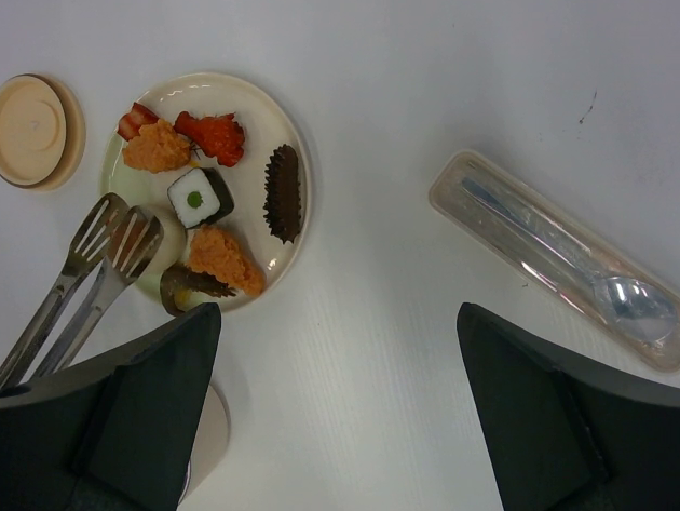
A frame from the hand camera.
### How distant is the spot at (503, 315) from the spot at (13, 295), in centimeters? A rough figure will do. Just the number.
49

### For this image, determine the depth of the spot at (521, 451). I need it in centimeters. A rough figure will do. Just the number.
10

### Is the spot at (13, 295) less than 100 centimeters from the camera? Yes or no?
yes

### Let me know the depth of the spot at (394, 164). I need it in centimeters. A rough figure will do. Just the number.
33

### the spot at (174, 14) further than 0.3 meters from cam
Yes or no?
yes

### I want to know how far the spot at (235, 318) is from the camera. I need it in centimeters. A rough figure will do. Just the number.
38

